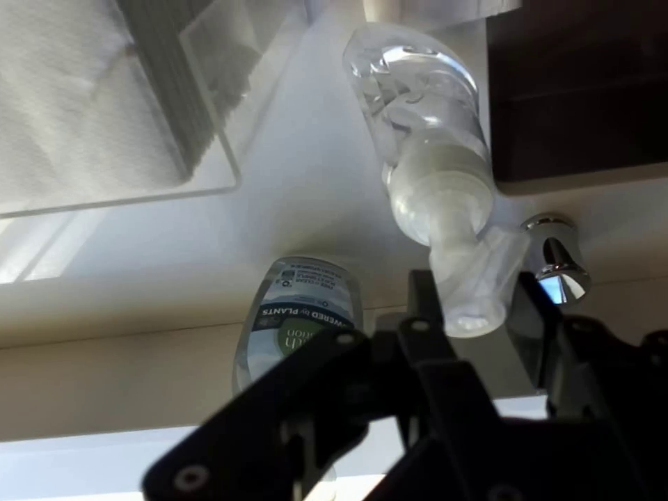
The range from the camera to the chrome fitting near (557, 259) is 34 centimeters.
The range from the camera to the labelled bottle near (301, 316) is 36 centimeters.
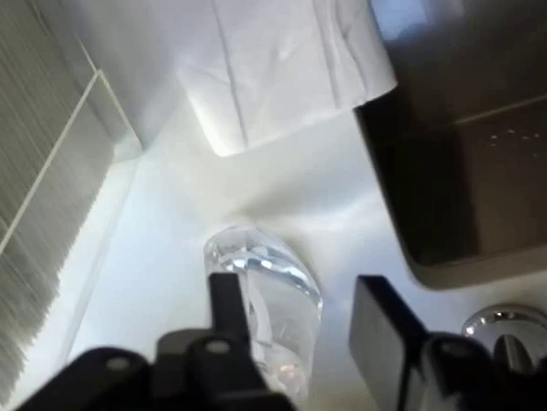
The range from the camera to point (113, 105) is 32 centimeters.
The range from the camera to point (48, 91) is 28 centimeters.
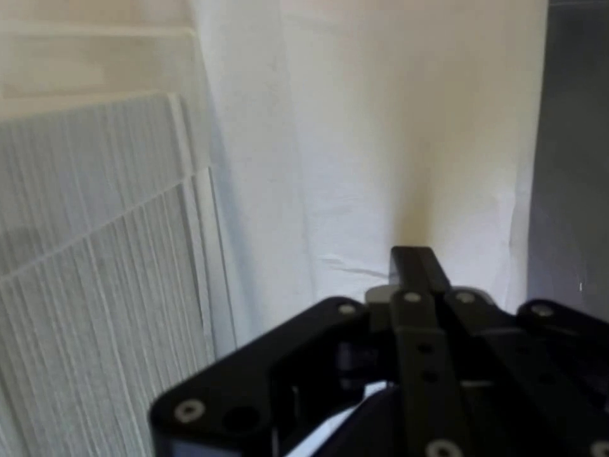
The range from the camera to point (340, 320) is 11 centimeters.
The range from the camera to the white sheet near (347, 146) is 16 centimeters.
